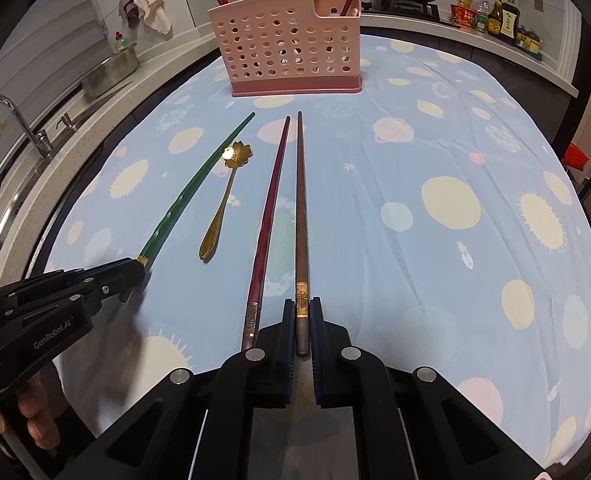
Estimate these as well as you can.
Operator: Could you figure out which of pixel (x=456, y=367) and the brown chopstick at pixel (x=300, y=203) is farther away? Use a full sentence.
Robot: Between pixel (x=456, y=367) and the brown chopstick at pixel (x=300, y=203), the greater distance from the camera belongs to the brown chopstick at pixel (x=300, y=203).
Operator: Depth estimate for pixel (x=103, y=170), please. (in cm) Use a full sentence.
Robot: The z-distance from the camera to pixel (x=103, y=170) is 28 centimeters.
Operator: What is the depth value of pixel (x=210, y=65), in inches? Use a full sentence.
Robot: Pixel (x=210, y=65) appears at a camera distance of 18 inches.
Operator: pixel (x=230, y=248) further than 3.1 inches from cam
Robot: Yes.
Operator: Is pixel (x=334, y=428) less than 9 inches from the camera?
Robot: Yes.
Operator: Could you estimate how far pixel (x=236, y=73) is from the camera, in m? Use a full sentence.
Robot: Pixel (x=236, y=73) appears at a camera distance of 0.27 meters.
